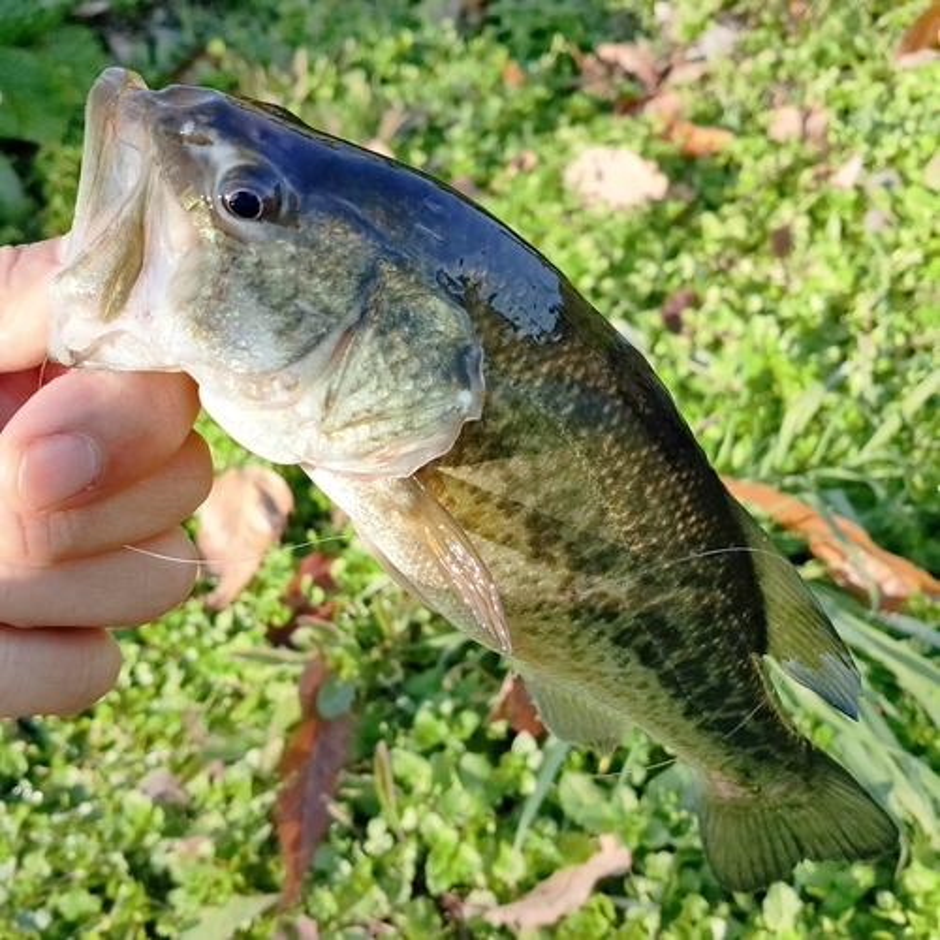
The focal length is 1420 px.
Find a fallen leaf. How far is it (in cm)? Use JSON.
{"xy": [309, 779], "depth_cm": 45.6}
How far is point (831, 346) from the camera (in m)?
0.554
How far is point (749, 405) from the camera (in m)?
0.522
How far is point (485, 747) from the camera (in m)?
0.465
